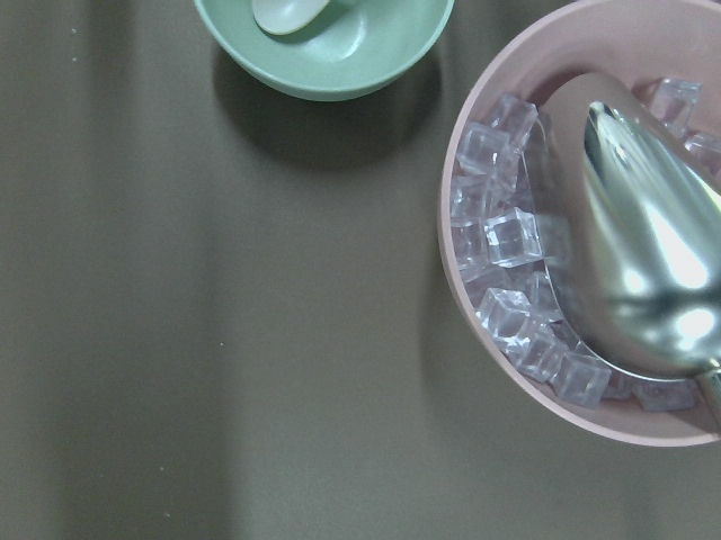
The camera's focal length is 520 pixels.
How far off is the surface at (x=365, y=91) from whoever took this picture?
27.2 cm
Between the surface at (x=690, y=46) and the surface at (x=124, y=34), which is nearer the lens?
the surface at (x=690, y=46)
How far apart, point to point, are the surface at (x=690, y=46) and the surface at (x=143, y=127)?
29.8 cm
